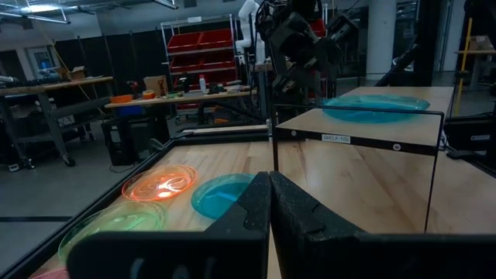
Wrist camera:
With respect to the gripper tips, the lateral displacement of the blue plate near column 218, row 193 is seven centimetres left.
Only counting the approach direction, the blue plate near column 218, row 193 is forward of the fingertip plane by thirty-three centimetres.
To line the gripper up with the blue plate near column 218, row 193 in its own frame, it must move twenty centimetres down.
